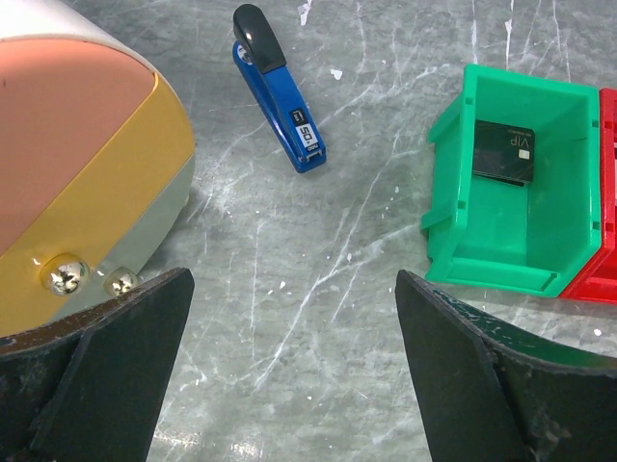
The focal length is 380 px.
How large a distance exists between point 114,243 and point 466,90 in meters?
0.293

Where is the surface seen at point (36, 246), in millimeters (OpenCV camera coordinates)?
(-132, 7, 181)

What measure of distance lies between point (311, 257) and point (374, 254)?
6.0cm

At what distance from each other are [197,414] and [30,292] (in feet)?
0.603

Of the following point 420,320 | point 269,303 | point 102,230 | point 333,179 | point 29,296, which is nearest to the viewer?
point 420,320

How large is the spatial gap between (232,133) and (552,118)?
12.08 inches

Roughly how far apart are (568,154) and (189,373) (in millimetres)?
388

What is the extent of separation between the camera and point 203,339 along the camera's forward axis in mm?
334

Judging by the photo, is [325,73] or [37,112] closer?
[37,112]

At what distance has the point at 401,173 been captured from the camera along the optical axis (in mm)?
376

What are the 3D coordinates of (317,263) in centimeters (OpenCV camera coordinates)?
(0.9, 2.8, 35.4)

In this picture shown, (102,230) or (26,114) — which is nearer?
(26,114)

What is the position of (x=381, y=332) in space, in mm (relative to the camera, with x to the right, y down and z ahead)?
(68, 91, 347)

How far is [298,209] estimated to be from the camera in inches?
14.23

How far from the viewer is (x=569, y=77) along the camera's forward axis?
1.354ft

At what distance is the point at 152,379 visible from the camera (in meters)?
0.120

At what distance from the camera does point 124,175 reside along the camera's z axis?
207mm

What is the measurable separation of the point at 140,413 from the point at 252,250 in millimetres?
243

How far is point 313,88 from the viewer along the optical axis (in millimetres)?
385

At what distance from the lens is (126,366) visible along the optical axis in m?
0.102

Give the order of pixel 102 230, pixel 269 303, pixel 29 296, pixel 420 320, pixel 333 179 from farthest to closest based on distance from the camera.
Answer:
pixel 333 179, pixel 269 303, pixel 102 230, pixel 29 296, pixel 420 320

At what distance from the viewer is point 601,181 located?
30.8cm

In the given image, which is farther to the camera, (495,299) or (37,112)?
(495,299)
